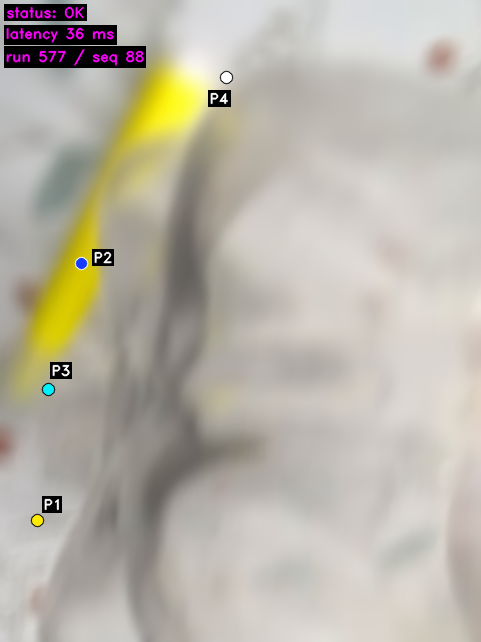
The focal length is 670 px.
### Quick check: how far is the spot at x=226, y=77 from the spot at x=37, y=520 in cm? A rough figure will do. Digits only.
18

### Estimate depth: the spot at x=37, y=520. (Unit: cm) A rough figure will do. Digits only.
28

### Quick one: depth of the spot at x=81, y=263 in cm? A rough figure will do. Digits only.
23

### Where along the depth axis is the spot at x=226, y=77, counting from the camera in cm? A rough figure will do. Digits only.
22

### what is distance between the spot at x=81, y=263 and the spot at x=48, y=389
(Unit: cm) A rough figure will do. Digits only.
6

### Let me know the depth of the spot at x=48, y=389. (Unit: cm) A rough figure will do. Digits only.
25

